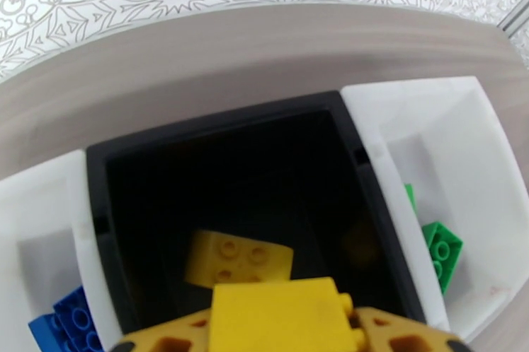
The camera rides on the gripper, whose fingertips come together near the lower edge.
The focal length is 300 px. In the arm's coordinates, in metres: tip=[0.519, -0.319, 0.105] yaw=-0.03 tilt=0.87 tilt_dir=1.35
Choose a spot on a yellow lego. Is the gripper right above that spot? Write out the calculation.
Yellow lego: pixel (278, 341)
Where the gripper would land: (291, 324)
Gap right in the image ~ -0.010 m
Gap up in the image ~ 0.000 m
Image right, in the arm's axes = (cos(yaw), sin(yaw)) = (cos(-0.03), sin(-0.03)) = (1.000, -0.030)
Image up, in the arm's axes = (-sin(yaw), cos(yaw)) = (0.030, 1.000)
Move = gap right * image right + gap up * image up = -0.010 * (1.000, -0.030) + 0.000 * (0.030, 1.000) = (-0.010, 0.000) m
Goal = tip + move = (0.519, -0.319) + (-0.010, 0.000) = (0.509, -0.319) m
Length of the move = sqrt((-0.010)**2 + 0.000**2) = 0.010 m
Lined up (within 0.02 m)? 0.010 < 0.02, so yes
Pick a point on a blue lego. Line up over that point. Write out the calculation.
Blue lego: pixel (61, 327)
Where the gripper would land: (291, 324)
Gap right in the image ~ -0.121 m
Gap up in the image ~ -0.028 m
Image right, in the arm's axes = (cos(yaw), sin(yaw)) = (cos(-0.03), sin(-0.03)) = (1.000, -0.030)
Image up, in the arm's axes = (-sin(yaw), cos(yaw)) = (0.030, 1.000)
Move = gap right * image right + gap up * image up = -0.121 * (1.000, -0.030) + (-0.028) * (0.030, 1.000) = (-0.122, -0.024) m
Goal = tip + move = (0.519, -0.319) + (-0.122, -0.024) = (0.397, -0.343) m
Length of the move = sqrt((-0.122)**2 + (-0.024)**2) = 0.124 m
Lined up before moving (within 0.02 m)? 0.124 >= 0.02, so no
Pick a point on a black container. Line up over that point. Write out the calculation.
Black container: pixel (115, 186)
Where the gripper would land: (291, 324)
Gap right in the image ~ -0.070 m
Gap up in the image ~ 0.049 m
Image right, in the arm's axes = (cos(yaw), sin(yaw)) = (cos(-0.03), sin(-0.03)) = (1.000, -0.030)
Image up, in the arm's axes = (-sin(yaw), cos(yaw)) = (0.030, 1.000)
Move = gap right * image right + gap up * image up = -0.070 * (1.000, -0.030) + 0.049 * (0.030, 1.000) = (-0.069, 0.051) m
Goal = tip + move = (0.519, -0.319) + (-0.069, 0.051) = (0.450, -0.268) m
Length of the move = sqrt((-0.069)**2 + 0.051**2) = 0.086 m
Lined up before moving (within 0.02 m)? 0.086 >= 0.02, so no
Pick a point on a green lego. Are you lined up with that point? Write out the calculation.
Green lego: pixel (440, 254)
Where the gripper would land: (291, 324)
Gap right in the image ~ 0.128 m
Gap up in the image ~ 0.030 m
Image right, in the arm's axes = (cos(yaw), sin(yaw)) = (cos(-0.03), sin(-0.03)) = (1.000, -0.030)
Image up, in the arm's axes = (-sin(yaw), cos(yaw)) = (0.030, 1.000)
Move = gap right * image right + gap up * image up = 0.128 * (1.000, -0.030) + 0.030 * (0.030, 1.000) = (0.129, 0.026) m
Goal = tip + move = (0.519, -0.319) + (0.129, 0.026) = (0.648, -0.293) m
Length of the move = sqrt(0.129**2 + 0.026**2) = 0.132 m
Lined up (within 0.02 m)? 0.132 >= 0.02, so no
